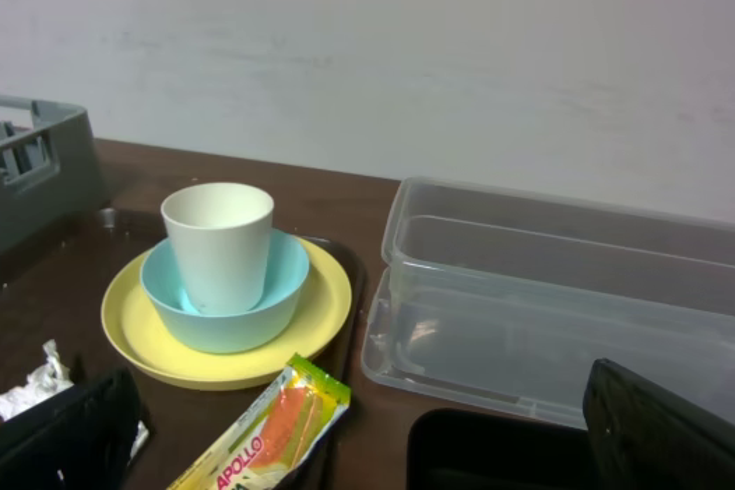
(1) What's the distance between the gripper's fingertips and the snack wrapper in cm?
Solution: 17.7 cm
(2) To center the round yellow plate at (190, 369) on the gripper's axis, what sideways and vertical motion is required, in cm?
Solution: 10.9 cm left; 13.4 cm down
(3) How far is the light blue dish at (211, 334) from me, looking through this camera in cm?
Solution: 29.8 cm
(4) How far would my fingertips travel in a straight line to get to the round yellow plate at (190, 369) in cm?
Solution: 23.9 cm
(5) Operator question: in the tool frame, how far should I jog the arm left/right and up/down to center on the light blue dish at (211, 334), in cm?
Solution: 9.3 cm left; 11.1 cm down
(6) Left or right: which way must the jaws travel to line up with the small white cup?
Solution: Left
